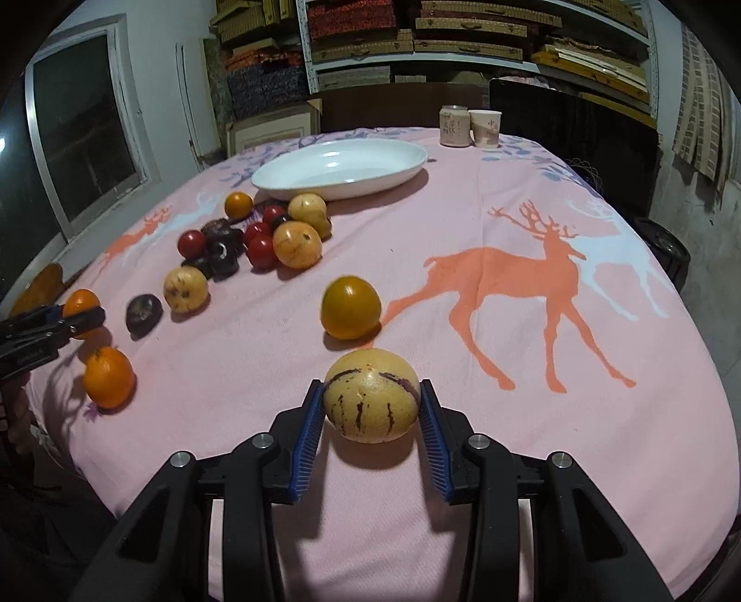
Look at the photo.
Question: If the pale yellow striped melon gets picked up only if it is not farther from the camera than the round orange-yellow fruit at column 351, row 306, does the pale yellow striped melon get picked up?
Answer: yes

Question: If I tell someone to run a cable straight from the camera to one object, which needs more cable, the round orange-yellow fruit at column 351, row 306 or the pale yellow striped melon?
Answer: the round orange-yellow fruit

